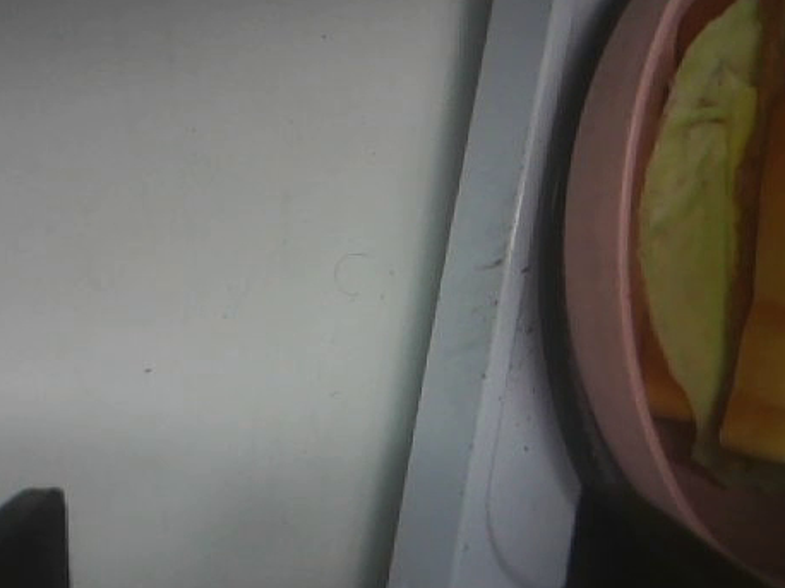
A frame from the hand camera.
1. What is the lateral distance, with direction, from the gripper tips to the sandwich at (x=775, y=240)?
12.1 centimeters right.
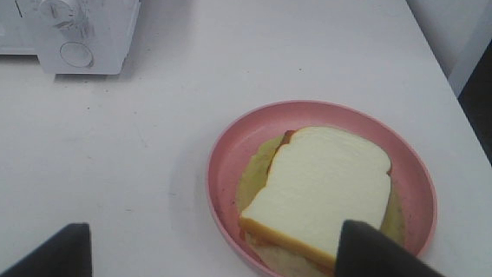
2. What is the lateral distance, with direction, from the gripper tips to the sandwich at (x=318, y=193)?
9.3 centimeters right.
